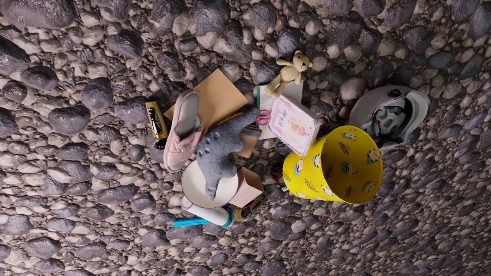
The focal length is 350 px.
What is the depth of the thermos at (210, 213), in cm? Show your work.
Edges: (182, 199), (233, 222)
Physical size across the line of sight ≈ 20.7 cm
Size in the image = √((233 − 182)² + (222 − 199)²) = 56 px
Distance from the camera = focal length × physical size ÷ size in the image = 350 × 20.7 ÷ 56 = 129.4 cm
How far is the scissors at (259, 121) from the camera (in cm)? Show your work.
Edges: (226, 119), (269, 119)
Physical size across the line of sight ≈ 13.4 cm
Size in the image = 269 − 226 = 43 px
Distance from the camera = focal length × physical size ÷ size in the image = 350 × 13.4 ÷ 43 = 109.1 cm
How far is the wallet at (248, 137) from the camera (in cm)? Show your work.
Edges: (253, 125), (240, 156)
Physical size across the line of sight ≈ 11.0 cm
Size in the image = √((253 − 240)² + (156 − 125)²) = 34 px
Distance from the camera = focal length × physical size ÷ size in the image = 350 × 11.0 ÷ 34 = 113.2 cm
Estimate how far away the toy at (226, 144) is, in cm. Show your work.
Edges: (244, 113), (209, 200)
Physical size across the line of sight ≈ 29.1 cm
Size in the image = √((244 − 209)² + (200 − 113)²) = 94 px
Distance from the camera = focal length × physical size ÷ size in the image = 350 × 29.1 ÷ 94 = 108.4 cm
